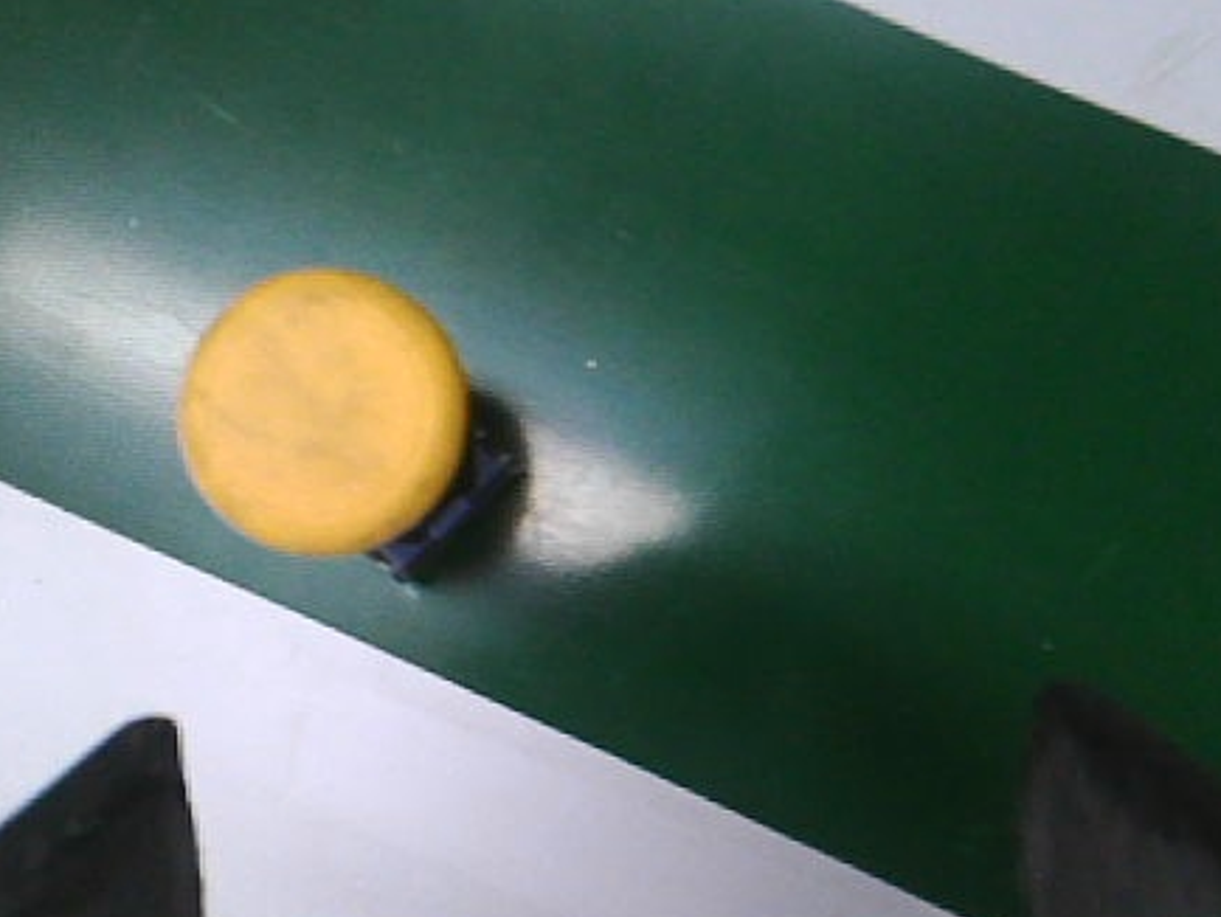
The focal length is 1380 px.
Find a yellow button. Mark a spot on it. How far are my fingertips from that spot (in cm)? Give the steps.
Where the fingertips would meet: at (632, 811), depth: about 11.7 cm
Yellow button: at (327, 386), depth: about 17.0 cm
Forward = object depth - fingertip depth = 17.0 - 11.7 = 5.3 cm
Right of the fingertips: about -3.6 cm
Down from the fingertips: about -3.7 cm
Distance = sqrt(forward^2 + right^2 + down^2) = sqrt(5.3^2 + (-3.6)^2 + (-3.7)^2) = 7.4 cm
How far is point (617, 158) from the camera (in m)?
0.259
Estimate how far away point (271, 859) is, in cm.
31.6
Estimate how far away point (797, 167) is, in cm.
25.9
